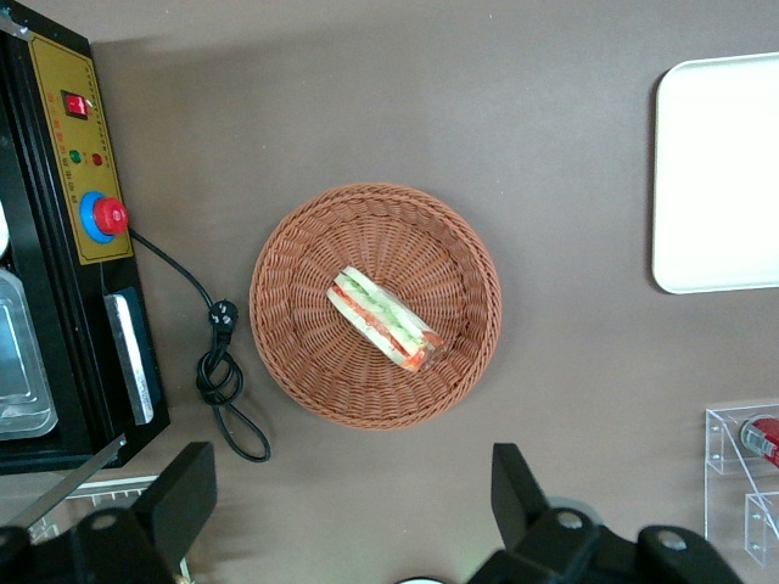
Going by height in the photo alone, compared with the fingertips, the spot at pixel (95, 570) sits lower.
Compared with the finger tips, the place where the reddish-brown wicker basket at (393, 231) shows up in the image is higher.
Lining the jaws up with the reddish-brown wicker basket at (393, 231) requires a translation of 1.6 cm right and 6.4 cm up.
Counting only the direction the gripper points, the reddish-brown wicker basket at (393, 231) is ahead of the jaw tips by 42.0 cm.
